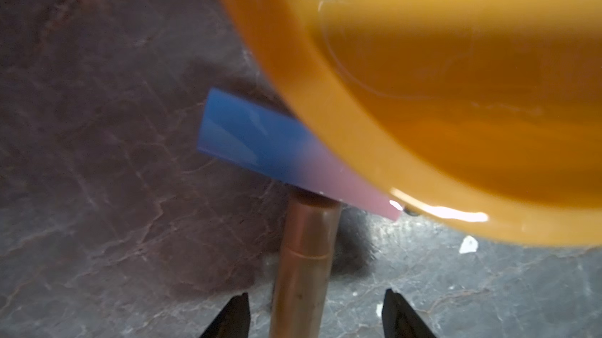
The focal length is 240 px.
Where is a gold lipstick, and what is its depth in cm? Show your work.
Position in the image: (307, 254)
Opposite edges: (277, 275), (327, 283)
Size in pixels = sqrt((327 - 277)**2 + (283 - 275)**2) = 51 px
True size ~ 1.9 cm
Depth = focal length * true size / size in pixels = 240 * 1.9 / 51 = 8.9 cm
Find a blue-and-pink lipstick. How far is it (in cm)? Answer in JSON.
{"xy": [258, 135], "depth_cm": 7.3}
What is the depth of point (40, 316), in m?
0.10
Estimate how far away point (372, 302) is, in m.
0.11
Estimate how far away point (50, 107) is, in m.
0.09
